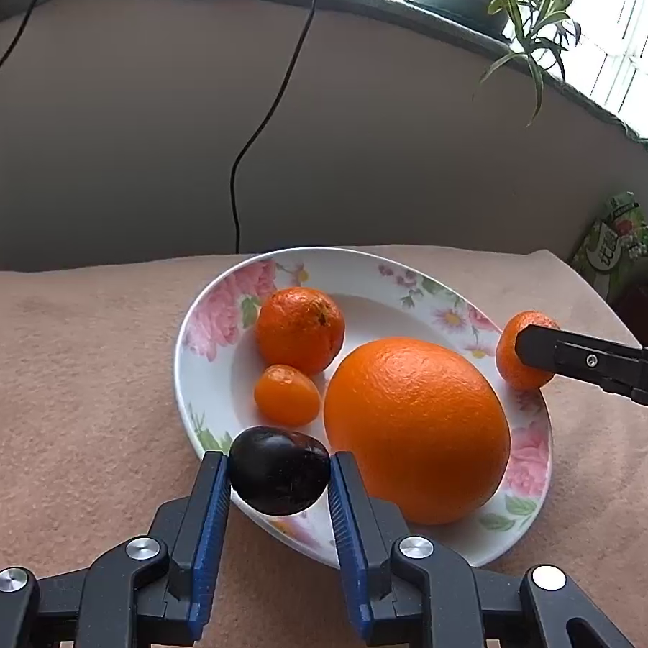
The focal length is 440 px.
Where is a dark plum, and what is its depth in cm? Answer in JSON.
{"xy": [281, 470], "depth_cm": 10.8}
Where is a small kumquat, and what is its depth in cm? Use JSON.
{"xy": [286, 395], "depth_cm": 18.1}
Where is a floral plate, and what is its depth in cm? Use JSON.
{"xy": [209, 334], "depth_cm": 19.0}
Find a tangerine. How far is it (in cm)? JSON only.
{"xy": [299, 330], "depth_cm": 19.0}
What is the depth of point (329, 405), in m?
0.163
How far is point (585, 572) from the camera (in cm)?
16.1
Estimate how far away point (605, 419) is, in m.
0.245
